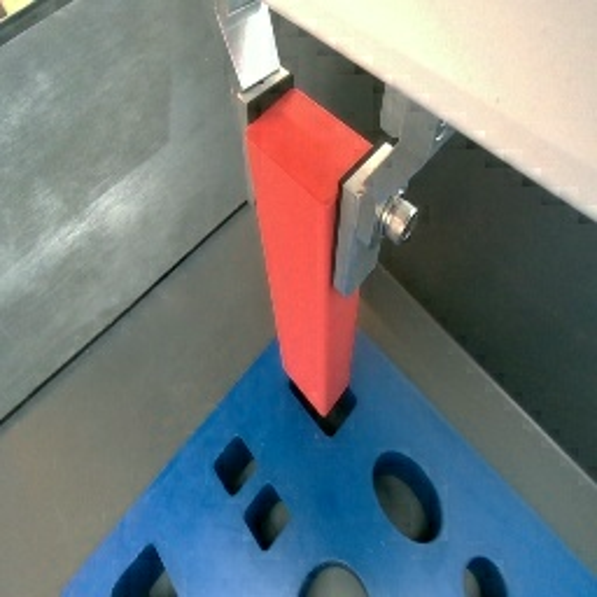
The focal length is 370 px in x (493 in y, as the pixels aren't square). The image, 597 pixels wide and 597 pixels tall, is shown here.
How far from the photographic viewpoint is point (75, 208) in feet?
1.12

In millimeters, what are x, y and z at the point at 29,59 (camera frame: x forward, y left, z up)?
(326, 237, 162)

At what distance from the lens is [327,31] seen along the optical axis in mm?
86

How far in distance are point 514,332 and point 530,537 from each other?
0.348ft

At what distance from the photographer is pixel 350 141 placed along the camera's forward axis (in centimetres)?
11.6

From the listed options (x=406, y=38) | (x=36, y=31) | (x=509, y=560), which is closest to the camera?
(x=406, y=38)

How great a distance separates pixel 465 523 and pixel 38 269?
14.80 inches

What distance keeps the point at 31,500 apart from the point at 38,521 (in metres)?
0.02

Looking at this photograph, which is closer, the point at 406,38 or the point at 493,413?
the point at 406,38

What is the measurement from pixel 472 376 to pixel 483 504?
97 millimetres

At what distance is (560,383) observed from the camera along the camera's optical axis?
24.7cm

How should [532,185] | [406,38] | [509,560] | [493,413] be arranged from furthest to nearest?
[493,413] > [532,185] > [509,560] > [406,38]

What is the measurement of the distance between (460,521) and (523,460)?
88 mm

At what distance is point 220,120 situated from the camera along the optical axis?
385mm

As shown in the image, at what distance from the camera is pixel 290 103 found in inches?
4.96

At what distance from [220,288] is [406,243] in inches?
7.03

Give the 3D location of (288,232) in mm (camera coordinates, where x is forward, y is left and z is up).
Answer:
(135, 1, 18)

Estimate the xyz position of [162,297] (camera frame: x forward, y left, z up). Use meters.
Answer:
(0.366, 0.131, 0.001)

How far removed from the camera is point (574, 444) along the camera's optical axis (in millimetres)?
252

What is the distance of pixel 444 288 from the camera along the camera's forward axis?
0.976 ft

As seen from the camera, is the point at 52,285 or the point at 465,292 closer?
the point at 465,292

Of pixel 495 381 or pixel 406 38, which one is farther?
pixel 495 381

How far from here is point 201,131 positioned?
379mm
